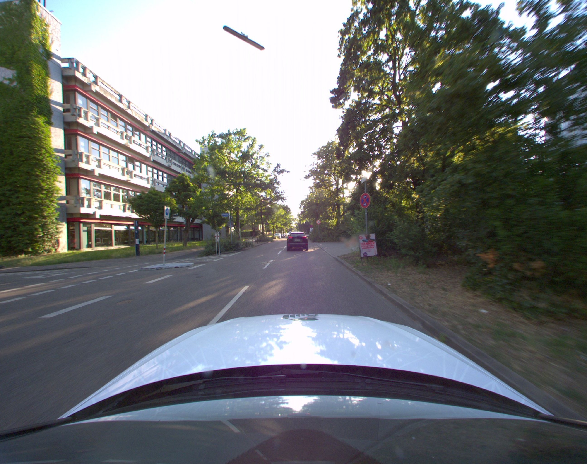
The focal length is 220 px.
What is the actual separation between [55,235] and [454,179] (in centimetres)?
2730

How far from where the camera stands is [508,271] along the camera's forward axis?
12.3 feet

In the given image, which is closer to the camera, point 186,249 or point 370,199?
point 370,199

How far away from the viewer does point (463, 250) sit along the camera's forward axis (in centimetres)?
540

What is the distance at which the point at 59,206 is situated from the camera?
19.6 meters

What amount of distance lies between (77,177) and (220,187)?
13.4 m

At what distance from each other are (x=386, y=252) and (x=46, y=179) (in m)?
26.4

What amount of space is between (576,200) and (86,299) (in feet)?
34.0

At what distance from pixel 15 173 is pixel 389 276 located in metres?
27.7

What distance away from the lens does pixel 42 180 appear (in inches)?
695

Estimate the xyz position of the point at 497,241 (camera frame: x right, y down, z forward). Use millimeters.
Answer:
(3542, 196, 3883)

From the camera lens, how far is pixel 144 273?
9620 millimetres

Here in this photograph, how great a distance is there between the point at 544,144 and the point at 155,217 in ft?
74.0

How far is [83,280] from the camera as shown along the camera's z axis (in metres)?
8.76

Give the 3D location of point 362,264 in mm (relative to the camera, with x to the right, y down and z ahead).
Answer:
(2542, 1300, 8657)

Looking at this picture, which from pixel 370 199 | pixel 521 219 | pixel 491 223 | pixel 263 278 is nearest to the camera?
pixel 521 219

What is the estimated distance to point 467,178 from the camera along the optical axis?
4.24 m

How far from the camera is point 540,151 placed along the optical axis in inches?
141

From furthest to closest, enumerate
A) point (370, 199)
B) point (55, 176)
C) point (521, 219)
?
point (55, 176) → point (370, 199) → point (521, 219)

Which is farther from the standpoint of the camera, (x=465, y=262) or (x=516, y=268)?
(x=465, y=262)

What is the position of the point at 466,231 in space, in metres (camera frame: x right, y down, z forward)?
(3.70, 0.02, 4.81)

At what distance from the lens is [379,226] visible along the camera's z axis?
997 centimetres

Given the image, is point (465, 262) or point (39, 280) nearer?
point (465, 262)
